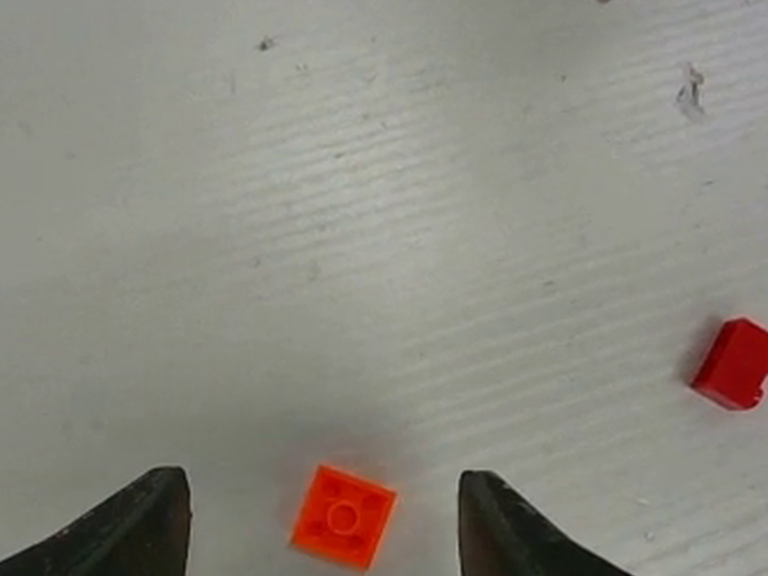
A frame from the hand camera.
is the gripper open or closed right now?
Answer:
The gripper is open.
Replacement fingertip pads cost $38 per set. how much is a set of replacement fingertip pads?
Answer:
A set costs $38.
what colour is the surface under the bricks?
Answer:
It's a pale grey or off-white.
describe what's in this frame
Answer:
Two small toy bricks, one orange and one red, sit on a scuffed pale surface, with two dark gripper fingers at the bottom edge.
